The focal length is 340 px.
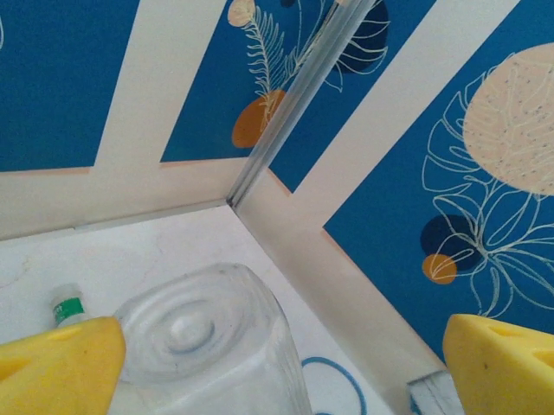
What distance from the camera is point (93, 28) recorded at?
405 mm

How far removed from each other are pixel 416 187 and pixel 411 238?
0.336ft

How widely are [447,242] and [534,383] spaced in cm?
63.5

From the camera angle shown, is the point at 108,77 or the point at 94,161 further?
the point at 94,161

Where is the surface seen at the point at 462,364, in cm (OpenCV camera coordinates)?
(4.7, 4.0, 8.5)

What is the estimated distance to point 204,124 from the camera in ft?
2.171

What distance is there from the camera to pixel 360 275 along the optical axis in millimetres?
754

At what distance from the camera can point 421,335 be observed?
0.691 meters

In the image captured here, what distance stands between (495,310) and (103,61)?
741mm

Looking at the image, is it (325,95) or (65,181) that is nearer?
(65,181)

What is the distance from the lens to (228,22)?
52.1cm

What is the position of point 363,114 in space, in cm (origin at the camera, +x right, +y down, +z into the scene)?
(17.7, -19.0, 69.6)

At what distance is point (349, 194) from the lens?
744mm

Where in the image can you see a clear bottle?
[199,337]

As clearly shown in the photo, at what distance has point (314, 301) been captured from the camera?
0.839 m

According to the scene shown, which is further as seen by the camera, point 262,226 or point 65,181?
point 262,226

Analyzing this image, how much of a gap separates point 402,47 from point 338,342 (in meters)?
0.652

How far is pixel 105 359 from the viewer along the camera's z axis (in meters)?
0.086
